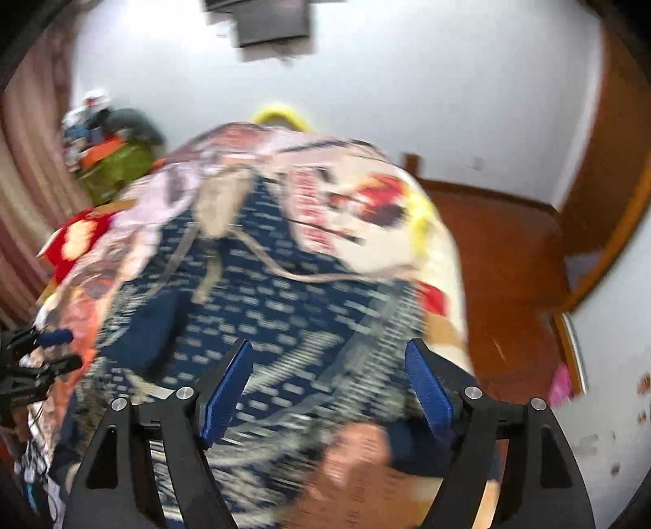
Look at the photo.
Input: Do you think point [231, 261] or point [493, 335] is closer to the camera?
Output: Point [231, 261] is nearer the lens.
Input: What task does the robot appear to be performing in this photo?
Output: Handling or folding a garment
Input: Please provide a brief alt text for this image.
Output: Robot gripper above a patterned garment on a bed
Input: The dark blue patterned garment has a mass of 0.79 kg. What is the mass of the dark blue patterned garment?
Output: The dark blue patterned garment has a mass of 0.79 kg.
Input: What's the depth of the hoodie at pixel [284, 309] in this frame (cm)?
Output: I'd say 29.8 centimeters.
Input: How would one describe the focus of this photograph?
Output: The image is noticeably blurred, particularly across the fabric and the background.
